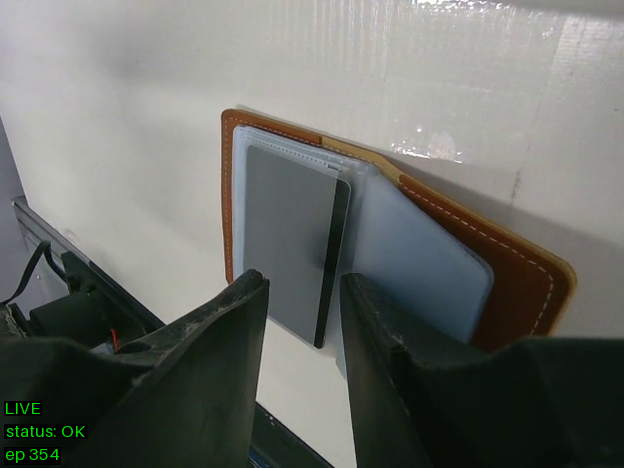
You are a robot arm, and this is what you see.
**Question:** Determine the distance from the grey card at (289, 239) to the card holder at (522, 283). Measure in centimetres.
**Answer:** Around 9.4 cm.

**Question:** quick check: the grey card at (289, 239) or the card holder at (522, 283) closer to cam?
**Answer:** The card holder.

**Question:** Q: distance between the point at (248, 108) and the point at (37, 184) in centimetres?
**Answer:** Around 41.2 cm.

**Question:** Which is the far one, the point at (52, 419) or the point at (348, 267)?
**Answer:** The point at (348, 267).

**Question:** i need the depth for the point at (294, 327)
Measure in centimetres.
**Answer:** Around 18.9 cm.

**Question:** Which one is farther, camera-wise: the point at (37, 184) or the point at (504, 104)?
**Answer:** The point at (37, 184).

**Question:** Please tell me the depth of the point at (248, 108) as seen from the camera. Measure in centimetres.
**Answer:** Around 17.5 cm.

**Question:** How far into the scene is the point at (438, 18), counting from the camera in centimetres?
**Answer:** Around 11.1 cm.

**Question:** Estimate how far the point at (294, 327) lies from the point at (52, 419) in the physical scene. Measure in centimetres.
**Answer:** Around 16.2 cm.

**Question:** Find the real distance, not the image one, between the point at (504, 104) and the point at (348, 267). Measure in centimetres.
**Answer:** Around 7.8 cm.

